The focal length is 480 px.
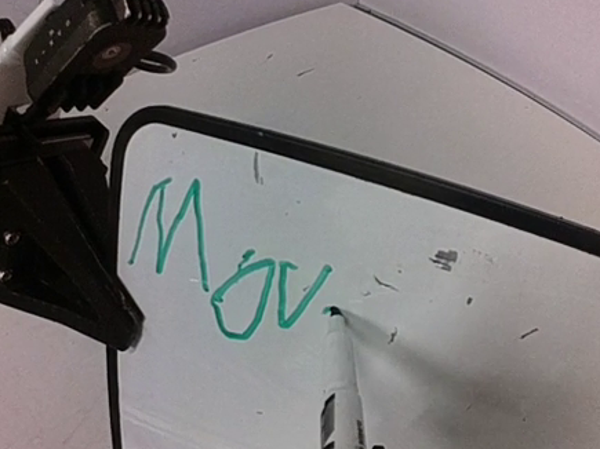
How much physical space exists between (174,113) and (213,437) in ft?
0.39

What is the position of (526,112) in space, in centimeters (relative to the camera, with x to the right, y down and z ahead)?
(25.5, -13.0, 48.8)

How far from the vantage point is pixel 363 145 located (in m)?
0.45

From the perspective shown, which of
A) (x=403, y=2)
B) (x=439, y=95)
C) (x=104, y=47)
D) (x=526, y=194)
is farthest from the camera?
(x=403, y=2)

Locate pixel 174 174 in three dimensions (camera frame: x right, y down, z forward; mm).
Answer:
(-39, -16, 145)

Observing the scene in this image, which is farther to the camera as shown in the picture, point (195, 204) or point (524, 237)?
point (195, 204)

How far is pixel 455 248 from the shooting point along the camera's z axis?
4.51 inches

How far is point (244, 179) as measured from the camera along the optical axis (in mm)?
135

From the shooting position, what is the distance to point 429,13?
0.65 meters

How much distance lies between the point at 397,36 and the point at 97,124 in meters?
0.52

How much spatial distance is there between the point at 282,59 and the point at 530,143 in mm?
312

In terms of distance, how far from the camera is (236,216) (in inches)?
5.48

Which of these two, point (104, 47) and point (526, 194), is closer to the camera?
point (104, 47)

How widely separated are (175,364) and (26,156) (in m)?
0.10

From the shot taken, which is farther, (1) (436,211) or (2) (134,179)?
(2) (134,179)

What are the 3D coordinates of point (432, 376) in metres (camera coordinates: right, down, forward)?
(0.037, 0.043, 0.125)

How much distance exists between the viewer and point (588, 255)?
0.10 m

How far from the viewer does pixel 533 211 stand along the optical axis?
0.11m

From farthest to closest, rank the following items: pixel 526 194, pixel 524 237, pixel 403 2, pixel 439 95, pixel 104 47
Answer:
pixel 403 2 > pixel 439 95 > pixel 526 194 > pixel 104 47 > pixel 524 237

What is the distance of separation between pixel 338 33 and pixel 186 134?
543 millimetres

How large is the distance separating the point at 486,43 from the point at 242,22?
0.35 m

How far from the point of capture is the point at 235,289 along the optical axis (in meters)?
0.14

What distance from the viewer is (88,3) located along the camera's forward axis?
128 mm
